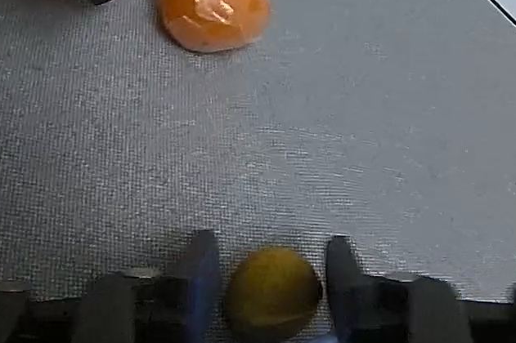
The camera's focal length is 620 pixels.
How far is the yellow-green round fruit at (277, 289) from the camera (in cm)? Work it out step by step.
Actual span ≈ 2.8 cm
Endpoints: (234, 333), (307, 261)
Span in the image = sqrt((307 - 234)^2 + (333 - 261)^2) = 103 px
Distance = focal length * actual span / span in the image = 620 * 2.8 / 103 = 16.9 cm
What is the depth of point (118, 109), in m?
0.190
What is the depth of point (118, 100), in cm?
19.3
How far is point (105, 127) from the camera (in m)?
0.184
